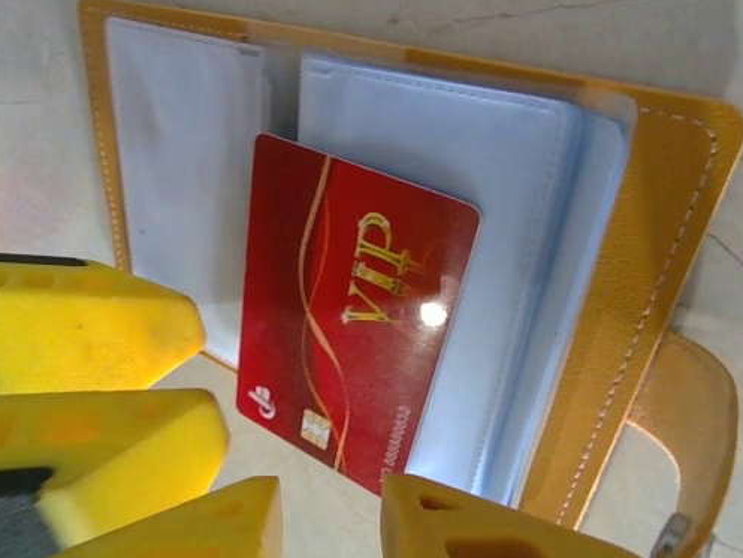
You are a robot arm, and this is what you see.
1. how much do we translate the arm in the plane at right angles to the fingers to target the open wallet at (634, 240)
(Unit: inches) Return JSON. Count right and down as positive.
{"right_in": 2.1, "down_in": -1.4}
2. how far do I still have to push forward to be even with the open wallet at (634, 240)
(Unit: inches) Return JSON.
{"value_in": 1.0}
